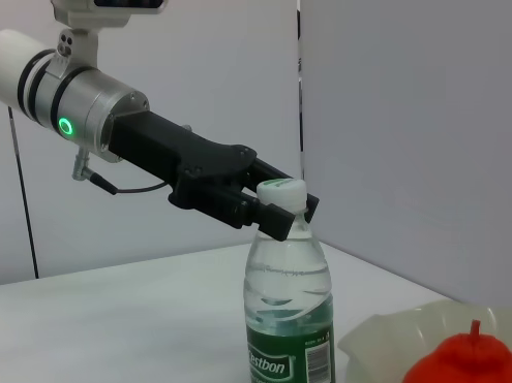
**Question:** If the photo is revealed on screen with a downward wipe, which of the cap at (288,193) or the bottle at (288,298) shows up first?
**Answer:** the cap

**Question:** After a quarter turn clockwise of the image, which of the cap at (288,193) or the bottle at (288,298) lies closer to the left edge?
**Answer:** the bottle

